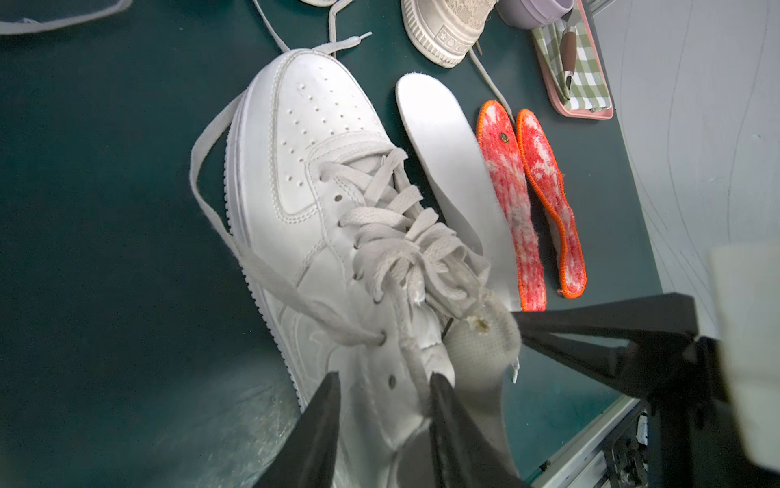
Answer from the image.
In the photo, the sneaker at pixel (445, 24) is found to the right of the gripper.
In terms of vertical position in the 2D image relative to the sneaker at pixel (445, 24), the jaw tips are further down.
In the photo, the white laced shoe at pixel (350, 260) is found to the left of the gripper.
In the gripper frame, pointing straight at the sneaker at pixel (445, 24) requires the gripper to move up.
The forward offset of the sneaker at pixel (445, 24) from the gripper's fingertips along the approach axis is 23.5 centimeters.
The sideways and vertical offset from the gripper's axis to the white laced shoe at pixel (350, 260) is 1.7 centimeters left and 2.1 centimeters up.
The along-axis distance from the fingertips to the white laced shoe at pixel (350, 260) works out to 4.8 centimeters.
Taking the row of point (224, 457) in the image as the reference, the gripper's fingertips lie above it.
